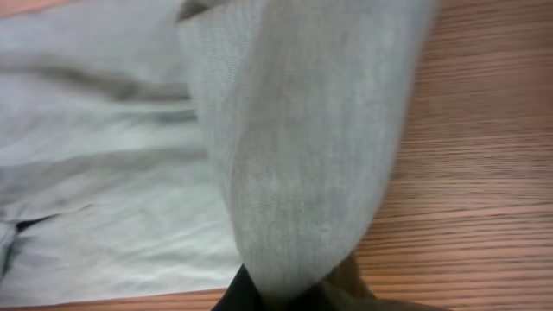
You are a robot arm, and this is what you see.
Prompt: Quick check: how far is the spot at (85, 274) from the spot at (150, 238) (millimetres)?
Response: 78 millimetres

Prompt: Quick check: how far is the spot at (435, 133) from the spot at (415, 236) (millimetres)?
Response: 71 millimetres

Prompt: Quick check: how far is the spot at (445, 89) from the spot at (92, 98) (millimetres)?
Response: 197 millimetres

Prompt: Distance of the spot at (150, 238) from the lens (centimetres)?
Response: 20 centimetres

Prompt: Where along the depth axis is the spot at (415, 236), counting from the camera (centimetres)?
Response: 18 centimetres

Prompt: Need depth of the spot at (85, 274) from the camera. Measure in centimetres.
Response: 22 centimetres

